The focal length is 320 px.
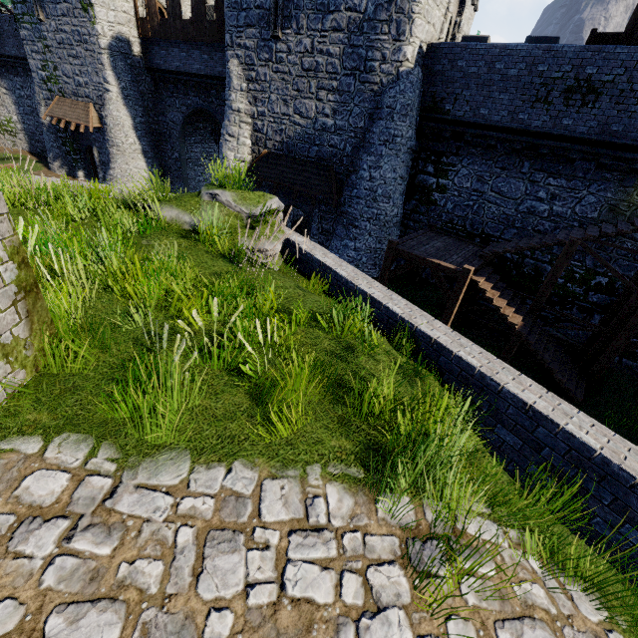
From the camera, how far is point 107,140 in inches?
902

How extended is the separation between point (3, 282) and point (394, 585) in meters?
4.00

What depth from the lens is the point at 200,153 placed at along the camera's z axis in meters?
26.2

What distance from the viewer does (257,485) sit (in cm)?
268

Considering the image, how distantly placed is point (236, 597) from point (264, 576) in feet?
0.66

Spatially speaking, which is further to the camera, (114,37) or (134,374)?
(114,37)

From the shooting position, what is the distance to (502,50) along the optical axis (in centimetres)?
1205

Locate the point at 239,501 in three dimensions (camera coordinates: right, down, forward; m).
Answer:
(-0.63, 1.46, 2.55)

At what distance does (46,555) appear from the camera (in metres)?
2.10

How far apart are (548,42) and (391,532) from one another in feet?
67.6

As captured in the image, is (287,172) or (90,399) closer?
(90,399)

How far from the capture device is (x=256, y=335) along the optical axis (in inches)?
174

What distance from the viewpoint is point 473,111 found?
1331cm

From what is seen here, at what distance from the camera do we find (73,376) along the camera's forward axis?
3.31 m

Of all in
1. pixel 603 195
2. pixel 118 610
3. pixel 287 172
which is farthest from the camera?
pixel 287 172

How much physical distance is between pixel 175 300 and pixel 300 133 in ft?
49.0

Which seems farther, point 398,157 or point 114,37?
point 114,37

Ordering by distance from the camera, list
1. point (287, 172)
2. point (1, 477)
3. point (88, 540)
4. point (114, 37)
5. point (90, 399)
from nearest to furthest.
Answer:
point (88, 540)
point (1, 477)
point (90, 399)
point (287, 172)
point (114, 37)

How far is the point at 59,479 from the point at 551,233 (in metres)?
15.1

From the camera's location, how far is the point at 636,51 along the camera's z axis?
1009 centimetres

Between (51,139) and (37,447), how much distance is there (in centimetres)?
3492

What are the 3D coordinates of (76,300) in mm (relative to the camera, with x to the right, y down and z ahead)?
(-3311, -252, 4352)

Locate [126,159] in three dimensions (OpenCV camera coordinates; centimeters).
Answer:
(-1416, -1175, 2342)
